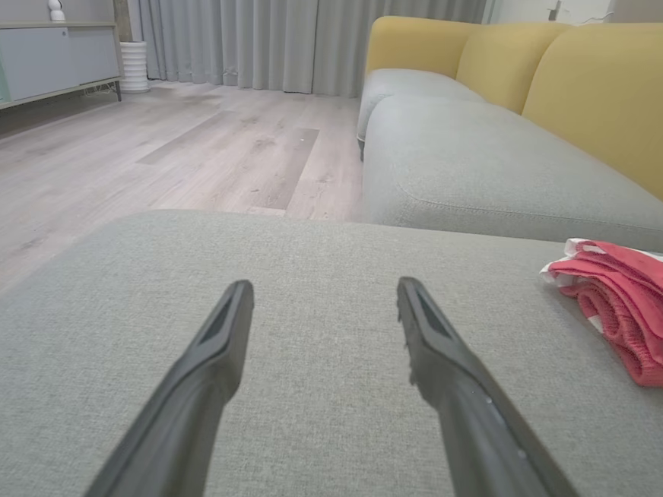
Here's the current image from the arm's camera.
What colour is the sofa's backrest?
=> The sofa's backrest is yellow.
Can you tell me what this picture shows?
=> A two-fingered gripper is over a grey upholstered surface with a folded red and white cloth on it, in a room with a sofa, a wooden-look floor, a low cabinet and grey curtains.
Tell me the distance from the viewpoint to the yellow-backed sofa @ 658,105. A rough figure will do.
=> around 823 millimetres
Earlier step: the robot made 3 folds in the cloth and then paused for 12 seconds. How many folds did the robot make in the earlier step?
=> 3 folds
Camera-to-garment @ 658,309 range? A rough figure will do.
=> around 241 millimetres
